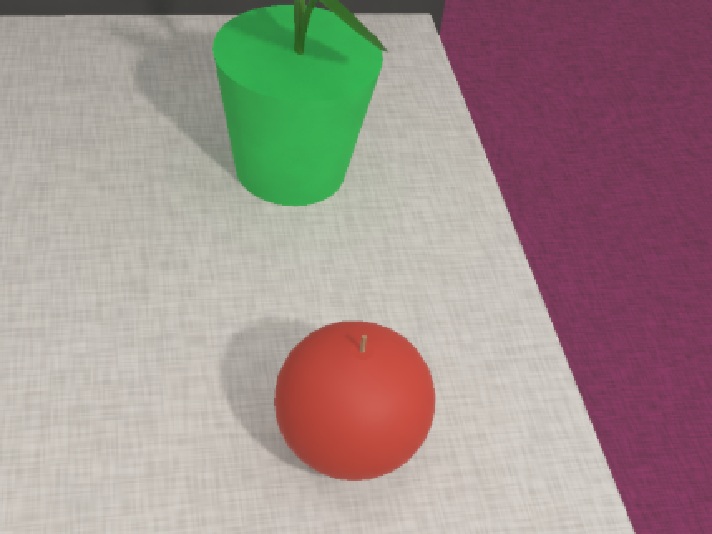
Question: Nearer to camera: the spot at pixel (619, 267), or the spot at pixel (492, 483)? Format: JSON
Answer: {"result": "spot at pixel (492, 483)"}

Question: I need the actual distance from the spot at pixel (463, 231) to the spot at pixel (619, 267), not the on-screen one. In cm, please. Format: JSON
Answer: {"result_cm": 132.4}

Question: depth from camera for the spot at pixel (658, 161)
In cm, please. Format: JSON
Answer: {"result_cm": 223.5}

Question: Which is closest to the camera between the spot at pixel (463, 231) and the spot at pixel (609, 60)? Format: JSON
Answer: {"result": "spot at pixel (463, 231)"}

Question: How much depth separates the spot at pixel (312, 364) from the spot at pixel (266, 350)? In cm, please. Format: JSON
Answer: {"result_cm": 9.7}

